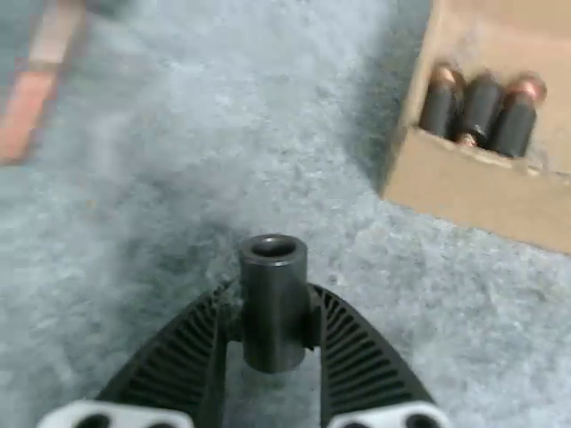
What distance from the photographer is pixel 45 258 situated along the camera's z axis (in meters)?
0.168

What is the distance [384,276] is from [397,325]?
21mm

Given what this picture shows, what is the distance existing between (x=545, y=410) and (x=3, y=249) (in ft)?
0.729

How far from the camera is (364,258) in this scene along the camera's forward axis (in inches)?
6.86

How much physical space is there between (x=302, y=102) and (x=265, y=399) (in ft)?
0.496

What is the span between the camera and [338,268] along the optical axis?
171mm

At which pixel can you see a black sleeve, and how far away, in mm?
(274, 285), 102 mm

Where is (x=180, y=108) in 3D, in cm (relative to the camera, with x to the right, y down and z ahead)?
(-6.2, -5.7, 21.6)

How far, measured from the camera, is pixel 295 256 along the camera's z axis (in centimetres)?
10.4

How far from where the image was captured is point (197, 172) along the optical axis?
0.638 feet

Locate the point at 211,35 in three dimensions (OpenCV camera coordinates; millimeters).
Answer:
(-53, -112, 253)

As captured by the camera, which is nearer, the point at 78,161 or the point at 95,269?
the point at 95,269

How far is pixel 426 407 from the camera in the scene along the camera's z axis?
0.077 meters

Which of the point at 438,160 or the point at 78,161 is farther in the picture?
the point at 78,161

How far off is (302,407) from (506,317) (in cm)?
8.9

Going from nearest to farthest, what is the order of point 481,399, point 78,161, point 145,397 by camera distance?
1. point 145,397
2. point 481,399
3. point 78,161

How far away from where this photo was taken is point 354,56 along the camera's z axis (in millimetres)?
248

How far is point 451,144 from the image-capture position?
142 millimetres
